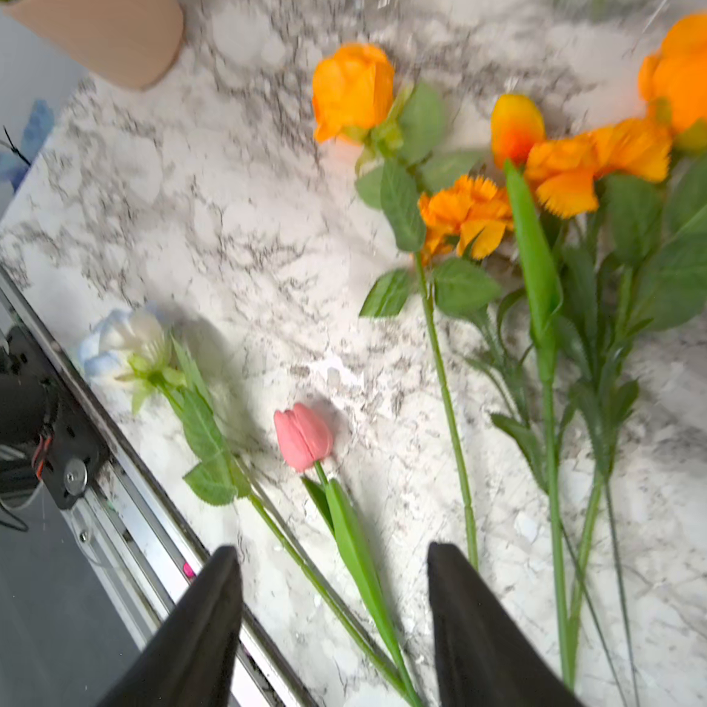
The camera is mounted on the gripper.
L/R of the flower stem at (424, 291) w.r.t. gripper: right
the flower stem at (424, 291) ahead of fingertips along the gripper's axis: 0.192 meters
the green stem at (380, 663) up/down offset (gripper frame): down: 0.203 meters
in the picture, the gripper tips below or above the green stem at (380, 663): above
